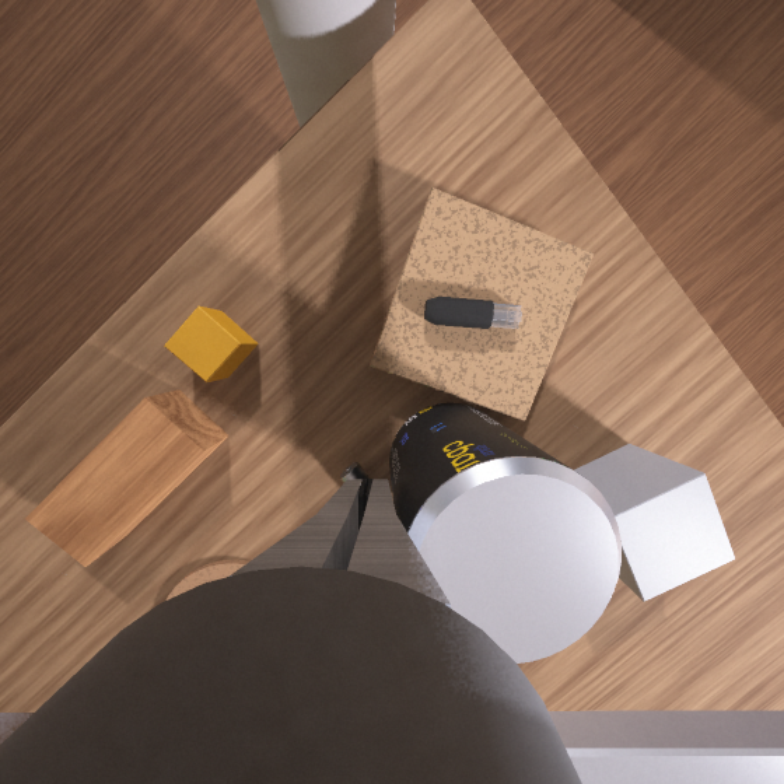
how far is the plug at [472, 312] away from the gripper tips
No need to be exact. 0.10 m
State whether the cube at [660, 518] appears left or right of the gripper. Right
Is the block at [210, 343] less than 0.2 m from the gripper's fingertips? Yes
The box at [489, 270] is the target. How far do I shift sideways and vertically to align? No need to be exact. Right 0.06 m, up 0.11 m
Would moving the gripper 0.014 m in its pointing direction leave it still before the box at [489, 270]? Yes
